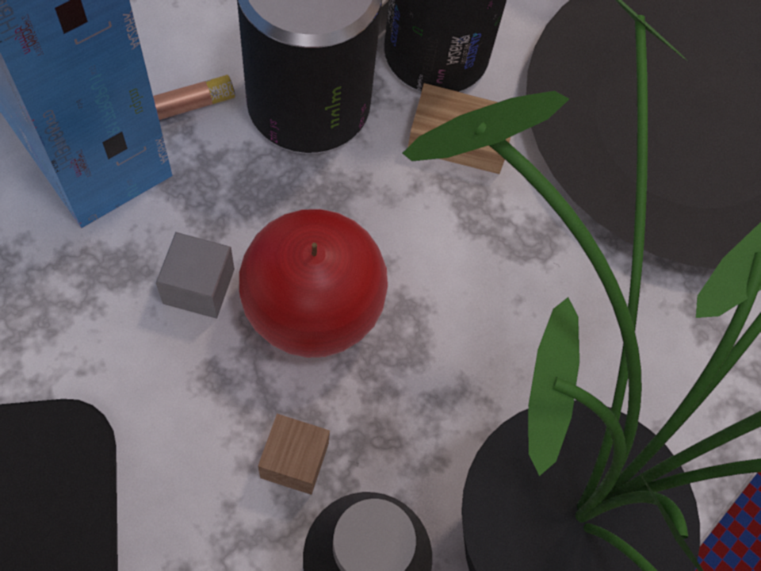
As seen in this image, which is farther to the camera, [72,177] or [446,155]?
[72,177]

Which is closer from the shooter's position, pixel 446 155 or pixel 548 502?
pixel 446 155

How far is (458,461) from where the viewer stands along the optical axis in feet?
1.699

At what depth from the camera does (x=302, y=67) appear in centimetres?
50.2

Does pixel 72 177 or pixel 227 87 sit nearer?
pixel 72 177

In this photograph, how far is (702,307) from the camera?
11.41 inches

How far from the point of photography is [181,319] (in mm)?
538

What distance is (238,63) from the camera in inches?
23.83

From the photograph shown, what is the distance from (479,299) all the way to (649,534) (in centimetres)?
17.7

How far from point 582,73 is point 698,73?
0.251 feet

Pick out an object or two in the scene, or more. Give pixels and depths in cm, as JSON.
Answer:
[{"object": "can", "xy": [308, 69], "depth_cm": 50.3}, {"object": "cube", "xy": [293, 454], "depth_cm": 48.5}]

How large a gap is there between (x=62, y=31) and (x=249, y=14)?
0.336 ft

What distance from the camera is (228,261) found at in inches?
20.79

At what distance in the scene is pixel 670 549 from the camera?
0.416 meters

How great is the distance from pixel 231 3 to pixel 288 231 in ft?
0.678

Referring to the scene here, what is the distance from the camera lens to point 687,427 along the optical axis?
534 mm

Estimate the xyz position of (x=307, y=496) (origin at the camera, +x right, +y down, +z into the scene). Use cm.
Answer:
(-3.7, 10.7, 50.5)

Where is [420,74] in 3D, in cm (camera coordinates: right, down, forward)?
(2.4, -12.4, 58.7)
